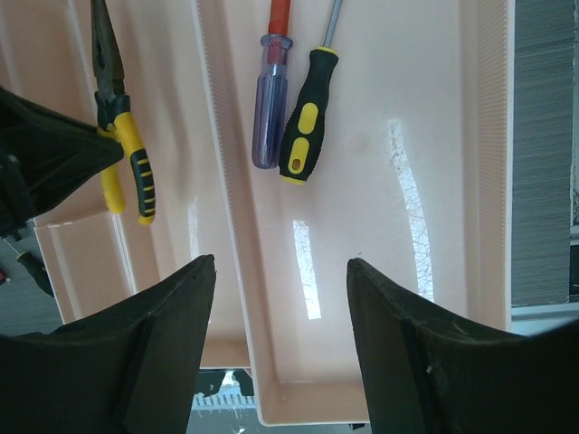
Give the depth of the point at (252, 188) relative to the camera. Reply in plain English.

It's 25.1cm away.

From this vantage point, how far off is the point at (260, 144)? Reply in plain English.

Somewhere near 22.9cm.

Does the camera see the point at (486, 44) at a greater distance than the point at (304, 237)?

No

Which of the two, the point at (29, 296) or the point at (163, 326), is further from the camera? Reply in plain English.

I'd go with the point at (29, 296).

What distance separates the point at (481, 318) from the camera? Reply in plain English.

Estimated at 23.9cm.

